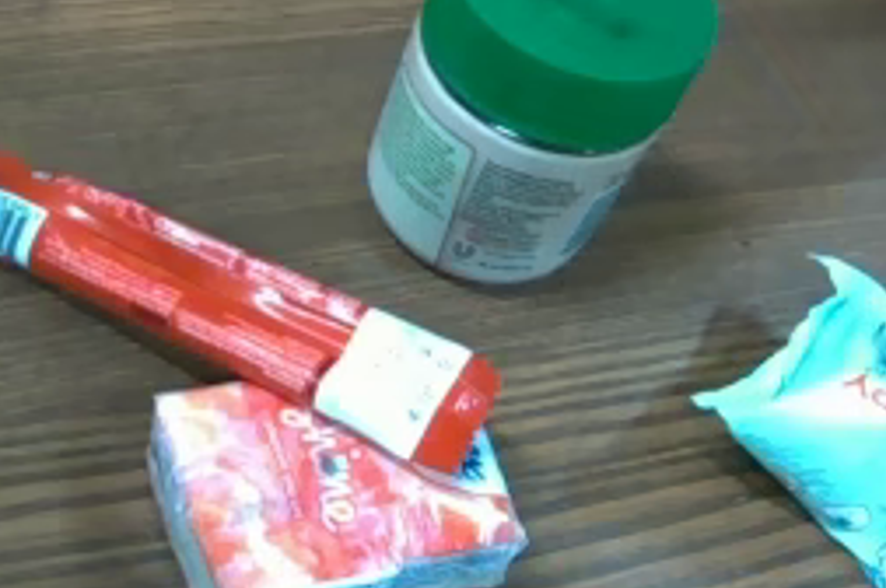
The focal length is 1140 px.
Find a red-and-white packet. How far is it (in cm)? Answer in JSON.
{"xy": [334, 351], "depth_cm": 25.2}
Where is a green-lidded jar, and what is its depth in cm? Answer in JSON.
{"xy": [569, 29], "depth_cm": 25.4}
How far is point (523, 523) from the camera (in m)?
0.28
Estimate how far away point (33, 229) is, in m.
0.28
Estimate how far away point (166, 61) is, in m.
0.34
